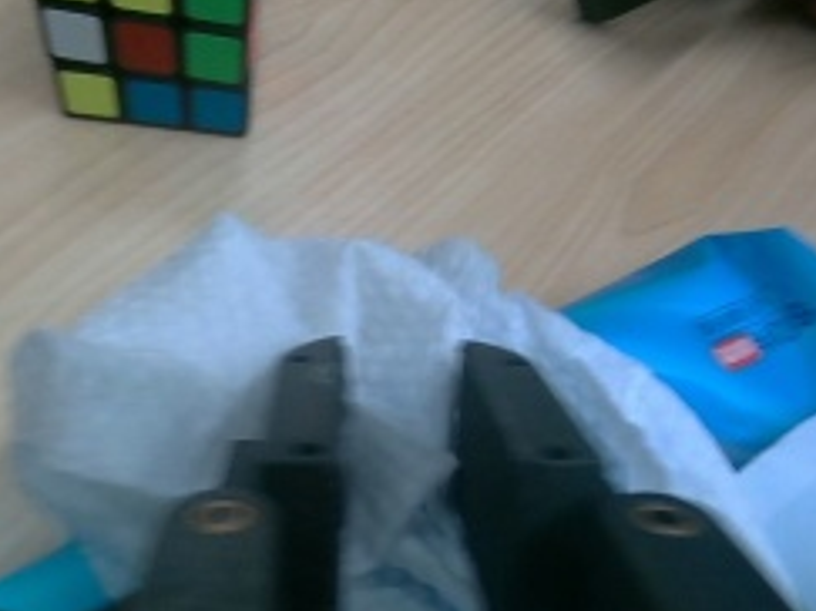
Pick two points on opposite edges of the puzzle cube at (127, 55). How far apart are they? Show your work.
True span: about 5.4 cm
Edge pixels: (52, 55), (250, 55)
Span in the image = 250 - 52 = 198 px
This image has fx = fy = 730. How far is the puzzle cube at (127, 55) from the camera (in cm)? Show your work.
Distance from the camera = focal length * true span / span in the image = 730 * 5.4 / 198 = 19.9 cm
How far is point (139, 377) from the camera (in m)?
0.108
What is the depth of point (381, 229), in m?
0.217
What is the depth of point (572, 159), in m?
0.245
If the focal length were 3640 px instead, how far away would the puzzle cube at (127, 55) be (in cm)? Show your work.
Distance from the camera = focal length * true span / span in the image = 3640 * 5.4 / 198 = 99.3 cm
